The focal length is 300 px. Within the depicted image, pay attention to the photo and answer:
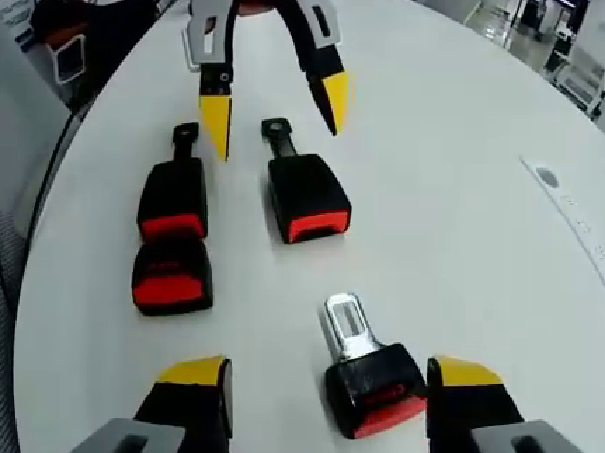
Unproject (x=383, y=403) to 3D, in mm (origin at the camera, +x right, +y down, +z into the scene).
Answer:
(41, 90, 129)

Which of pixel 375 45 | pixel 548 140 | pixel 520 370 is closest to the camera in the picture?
pixel 520 370

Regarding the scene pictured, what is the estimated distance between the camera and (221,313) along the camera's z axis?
0.607ft

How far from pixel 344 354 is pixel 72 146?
1.267 feet

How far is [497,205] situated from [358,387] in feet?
0.826

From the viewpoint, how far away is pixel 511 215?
26.7 cm

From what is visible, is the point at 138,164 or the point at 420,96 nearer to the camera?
the point at 138,164

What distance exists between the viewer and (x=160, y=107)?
1.106ft

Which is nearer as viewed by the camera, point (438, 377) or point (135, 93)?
point (438, 377)

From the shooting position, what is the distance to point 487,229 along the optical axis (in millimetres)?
250

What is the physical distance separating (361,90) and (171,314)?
0.359m

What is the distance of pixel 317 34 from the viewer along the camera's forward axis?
178mm

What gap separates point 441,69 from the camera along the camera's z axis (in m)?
0.473

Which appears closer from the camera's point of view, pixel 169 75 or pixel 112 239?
pixel 112 239

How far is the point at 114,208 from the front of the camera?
232mm

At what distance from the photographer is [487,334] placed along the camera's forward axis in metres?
0.183

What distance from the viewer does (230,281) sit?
0.657 ft

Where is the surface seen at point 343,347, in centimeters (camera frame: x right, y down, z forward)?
(2.4, 7.3, 17.0)

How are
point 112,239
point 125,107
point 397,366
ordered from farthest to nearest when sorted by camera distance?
1. point 125,107
2. point 112,239
3. point 397,366

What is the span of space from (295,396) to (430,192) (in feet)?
0.717

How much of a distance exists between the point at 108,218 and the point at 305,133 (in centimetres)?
21.3

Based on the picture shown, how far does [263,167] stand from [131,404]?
223mm

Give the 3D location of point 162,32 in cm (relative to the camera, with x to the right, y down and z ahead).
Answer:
(-36.0, -49.1, 57.8)
